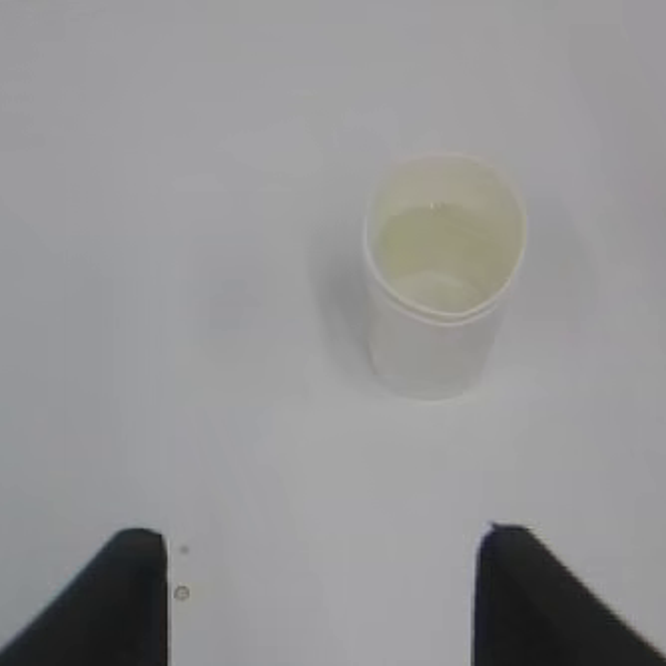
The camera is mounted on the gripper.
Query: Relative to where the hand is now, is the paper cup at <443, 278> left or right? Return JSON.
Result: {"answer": "right"}
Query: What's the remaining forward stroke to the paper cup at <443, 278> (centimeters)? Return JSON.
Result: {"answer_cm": 31.7}
